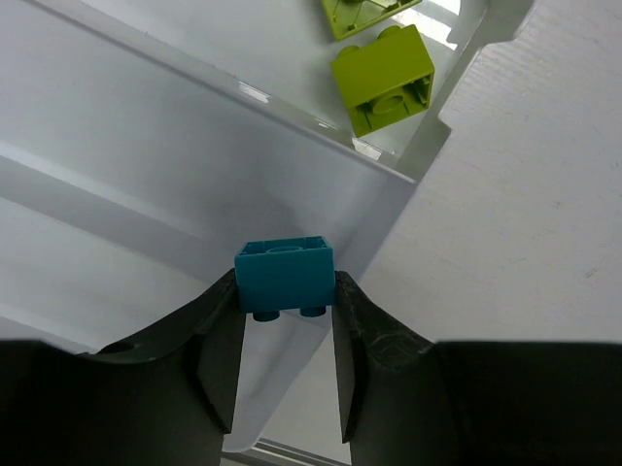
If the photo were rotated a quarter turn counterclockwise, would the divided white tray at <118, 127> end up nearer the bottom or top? Bottom.
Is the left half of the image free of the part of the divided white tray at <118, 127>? No.
